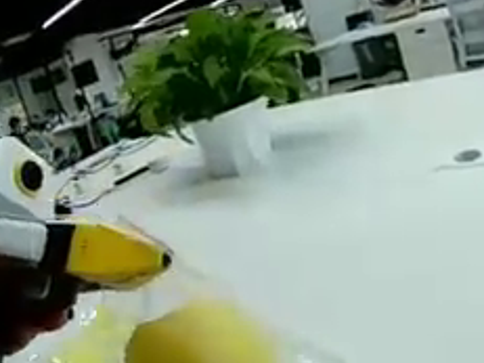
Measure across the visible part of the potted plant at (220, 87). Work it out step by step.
True size ≈ 25.7 cm
Edge pixels: (145, 50), (265, 110)
Size in the image = √((265 − 145)² + (110 − 50)²) = 134 px
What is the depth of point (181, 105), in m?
0.81
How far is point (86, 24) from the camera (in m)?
5.52
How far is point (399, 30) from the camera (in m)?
3.09
